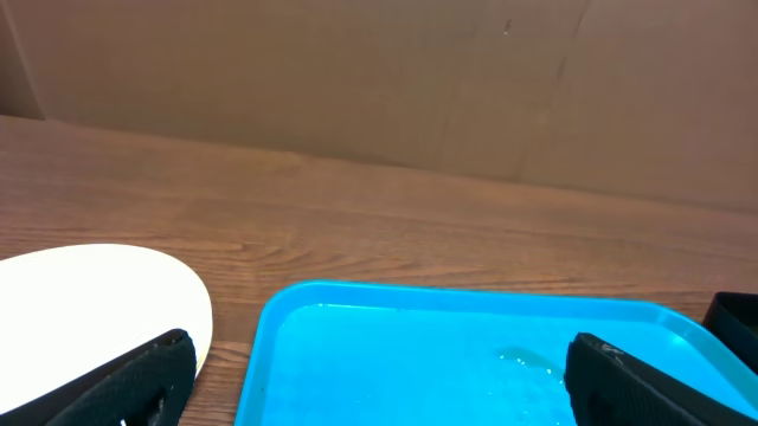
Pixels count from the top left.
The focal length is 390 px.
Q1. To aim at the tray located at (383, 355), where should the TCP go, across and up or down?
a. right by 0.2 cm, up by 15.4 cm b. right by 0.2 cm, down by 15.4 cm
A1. b

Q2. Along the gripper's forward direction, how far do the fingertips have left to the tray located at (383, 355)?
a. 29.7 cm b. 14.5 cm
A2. b

